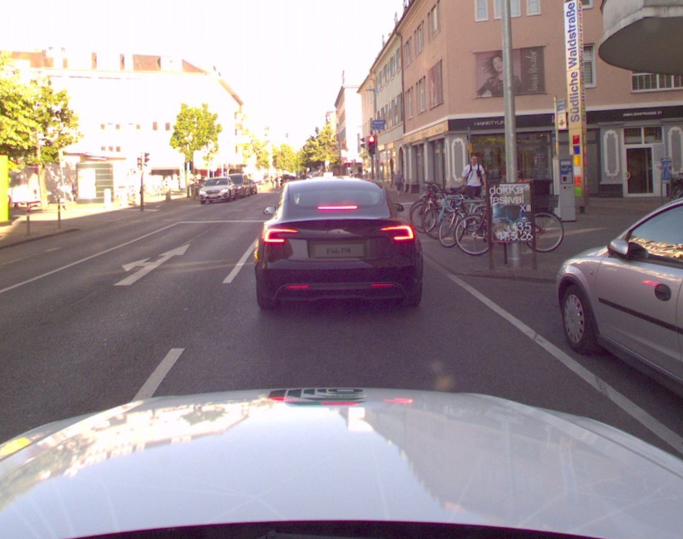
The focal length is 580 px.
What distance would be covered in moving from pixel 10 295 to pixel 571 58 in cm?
1566

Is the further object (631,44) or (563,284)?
(631,44)

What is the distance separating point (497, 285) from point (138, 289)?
4782 mm

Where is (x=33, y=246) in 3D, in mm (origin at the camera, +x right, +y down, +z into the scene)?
(-7893, -591, 14440)

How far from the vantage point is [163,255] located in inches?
442

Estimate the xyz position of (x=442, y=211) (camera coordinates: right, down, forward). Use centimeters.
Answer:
(213, -129, 1262)

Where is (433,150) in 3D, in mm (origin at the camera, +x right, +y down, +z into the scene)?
(5075, -6597, 32026)

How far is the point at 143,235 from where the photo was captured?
15.3 meters

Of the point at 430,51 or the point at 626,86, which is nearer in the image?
the point at 626,86

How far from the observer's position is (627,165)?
2520 centimetres

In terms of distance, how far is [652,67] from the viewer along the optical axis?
13.6 metres

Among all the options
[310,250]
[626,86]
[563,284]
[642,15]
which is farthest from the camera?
[626,86]

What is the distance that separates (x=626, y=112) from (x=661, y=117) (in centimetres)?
131

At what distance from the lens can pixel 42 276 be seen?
928cm

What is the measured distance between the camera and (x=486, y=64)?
25.9m

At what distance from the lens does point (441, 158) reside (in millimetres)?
29938

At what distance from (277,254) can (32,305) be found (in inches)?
132

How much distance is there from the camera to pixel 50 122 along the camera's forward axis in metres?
31.8

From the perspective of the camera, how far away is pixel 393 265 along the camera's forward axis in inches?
235

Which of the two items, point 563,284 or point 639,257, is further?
point 563,284

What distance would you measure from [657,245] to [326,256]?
9.61ft

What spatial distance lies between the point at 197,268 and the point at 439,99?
21881 millimetres

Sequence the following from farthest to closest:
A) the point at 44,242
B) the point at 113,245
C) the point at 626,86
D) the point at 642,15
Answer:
the point at 626,86
the point at 44,242
the point at 113,245
the point at 642,15
